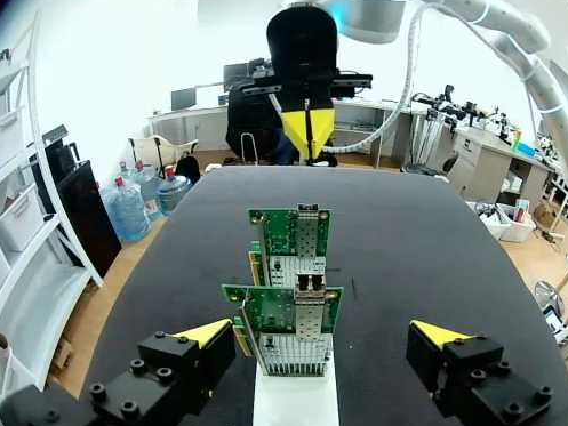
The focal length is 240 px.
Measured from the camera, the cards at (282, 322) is 137 mm away.
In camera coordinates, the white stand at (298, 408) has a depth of 171 mm.
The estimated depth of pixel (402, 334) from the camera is 231 mm.
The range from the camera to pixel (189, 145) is 1995 mm.
